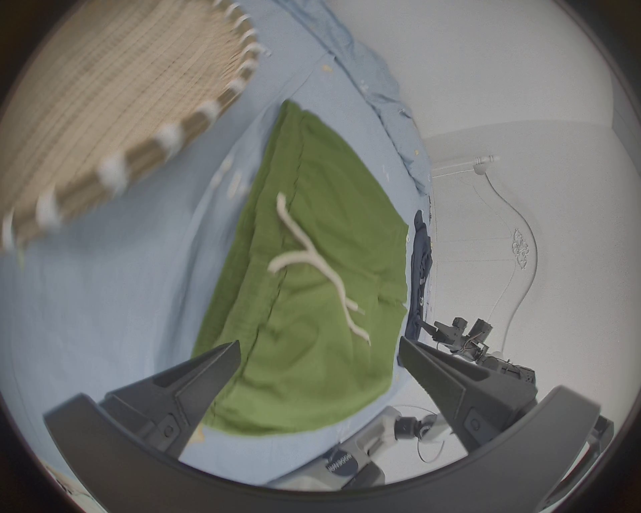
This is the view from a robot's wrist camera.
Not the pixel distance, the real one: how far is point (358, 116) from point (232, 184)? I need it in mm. 385 millimeters
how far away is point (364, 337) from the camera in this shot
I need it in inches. 10.7 inches
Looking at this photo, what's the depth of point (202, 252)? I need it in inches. 4.9 inches
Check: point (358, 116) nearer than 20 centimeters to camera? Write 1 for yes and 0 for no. 0
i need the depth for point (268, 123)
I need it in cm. 16.8 centimeters
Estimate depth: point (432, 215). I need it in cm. 103.5 centimeters
